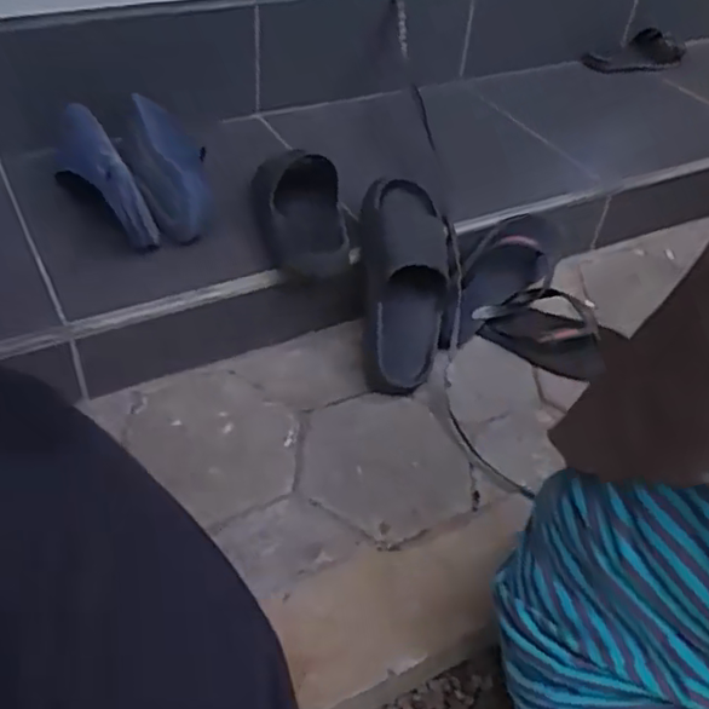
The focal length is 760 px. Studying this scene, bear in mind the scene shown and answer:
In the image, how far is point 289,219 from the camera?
37.04 inches

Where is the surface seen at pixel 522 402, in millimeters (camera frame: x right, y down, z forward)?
(210, 60, 948)

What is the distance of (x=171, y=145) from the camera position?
96.6cm

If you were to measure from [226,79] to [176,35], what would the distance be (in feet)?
0.29

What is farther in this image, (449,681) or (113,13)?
(113,13)

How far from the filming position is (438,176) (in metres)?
1.25

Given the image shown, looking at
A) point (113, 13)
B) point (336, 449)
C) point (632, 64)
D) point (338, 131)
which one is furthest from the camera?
point (632, 64)

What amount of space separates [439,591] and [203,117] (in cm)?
73.9

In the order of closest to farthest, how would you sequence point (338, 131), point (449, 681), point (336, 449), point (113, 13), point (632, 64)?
point (449, 681)
point (336, 449)
point (113, 13)
point (338, 131)
point (632, 64)

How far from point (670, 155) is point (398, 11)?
0.49 meters

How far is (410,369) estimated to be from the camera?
0.95 m

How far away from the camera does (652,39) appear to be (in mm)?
1441

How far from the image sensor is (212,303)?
89.5cm

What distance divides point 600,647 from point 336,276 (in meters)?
0.55

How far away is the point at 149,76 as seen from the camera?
1057 mm

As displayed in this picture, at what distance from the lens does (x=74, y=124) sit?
3.312ft

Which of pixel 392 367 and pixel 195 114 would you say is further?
pixel 195 114

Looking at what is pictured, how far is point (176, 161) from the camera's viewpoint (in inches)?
37.97

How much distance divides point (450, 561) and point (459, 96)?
77.1 centimetres

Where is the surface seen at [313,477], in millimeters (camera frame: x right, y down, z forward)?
(-46, 139, 857)

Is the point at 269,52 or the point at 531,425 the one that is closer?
the point at 531,425

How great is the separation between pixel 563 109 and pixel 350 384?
0.62m

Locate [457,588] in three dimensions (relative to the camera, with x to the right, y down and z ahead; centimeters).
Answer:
(10.5, 23.7, 76.8)
